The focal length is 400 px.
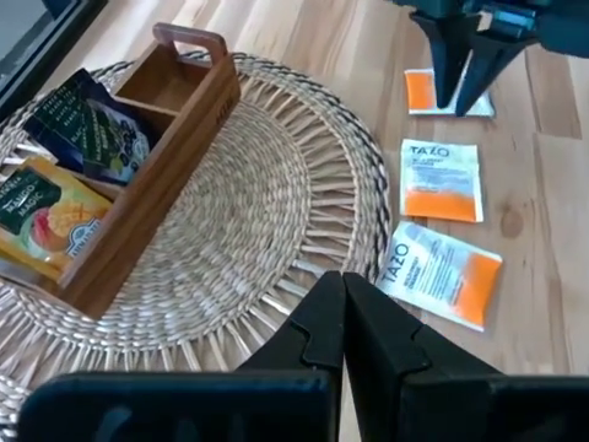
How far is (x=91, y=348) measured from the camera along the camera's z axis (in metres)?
0.275

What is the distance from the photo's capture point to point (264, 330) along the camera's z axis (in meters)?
0.273

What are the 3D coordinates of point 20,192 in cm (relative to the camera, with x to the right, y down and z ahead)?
(-17.9, -1.9, 26.6)

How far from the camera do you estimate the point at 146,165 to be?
0.959ft

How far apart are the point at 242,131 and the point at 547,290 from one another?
0.281m

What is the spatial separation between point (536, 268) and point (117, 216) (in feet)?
0.987

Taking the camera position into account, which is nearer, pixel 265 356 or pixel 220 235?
pixel 265 356

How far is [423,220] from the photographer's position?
312mm

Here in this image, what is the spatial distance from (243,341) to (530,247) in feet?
0.735

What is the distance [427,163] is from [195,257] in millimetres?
207

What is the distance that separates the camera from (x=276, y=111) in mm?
381

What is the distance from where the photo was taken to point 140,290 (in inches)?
11.58

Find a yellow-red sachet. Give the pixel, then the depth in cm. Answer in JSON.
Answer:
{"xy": [33, 215], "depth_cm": 26.4}

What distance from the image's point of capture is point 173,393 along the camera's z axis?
3.5 centimetres

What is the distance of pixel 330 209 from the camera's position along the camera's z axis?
1.055 ft

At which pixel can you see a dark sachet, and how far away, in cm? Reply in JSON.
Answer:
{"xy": [88, 123], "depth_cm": 28.4}

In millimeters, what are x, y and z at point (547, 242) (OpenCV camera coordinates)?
(194, 16, 294)

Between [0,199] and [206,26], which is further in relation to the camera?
[206,26]

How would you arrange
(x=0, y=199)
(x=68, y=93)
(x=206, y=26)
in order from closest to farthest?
1. (x=0, y=199)
2. (x=68, y=93)
3. (x=206, y=26)
